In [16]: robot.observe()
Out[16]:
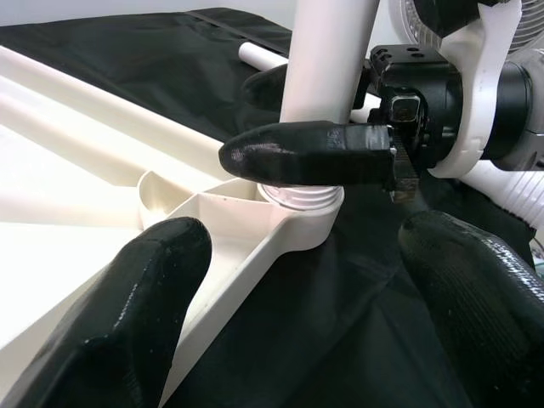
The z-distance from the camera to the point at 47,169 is 22.2 cm.
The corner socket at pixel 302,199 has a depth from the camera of 18.0 cm.
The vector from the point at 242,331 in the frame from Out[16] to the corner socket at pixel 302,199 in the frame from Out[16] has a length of 7.3 cm.
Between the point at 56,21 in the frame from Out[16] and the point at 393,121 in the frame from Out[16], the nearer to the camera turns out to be the point at 393,121 in the frame from Out[16].
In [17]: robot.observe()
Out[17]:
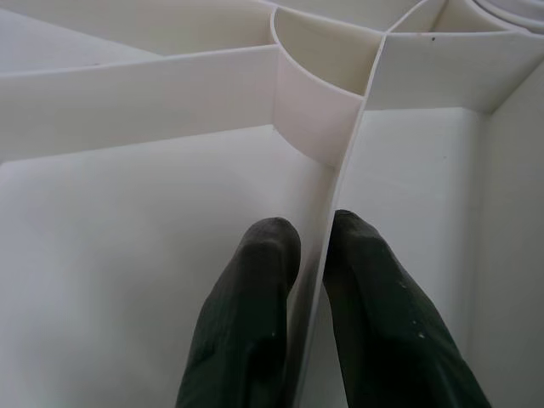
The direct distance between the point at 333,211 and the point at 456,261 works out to 5.4 cm.
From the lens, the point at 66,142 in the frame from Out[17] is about 13.0 cm away.
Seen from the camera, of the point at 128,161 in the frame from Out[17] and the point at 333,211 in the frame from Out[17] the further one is the point at 128,161 in the frame from Out[17].
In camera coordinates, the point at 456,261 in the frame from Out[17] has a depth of 11.3 cm.
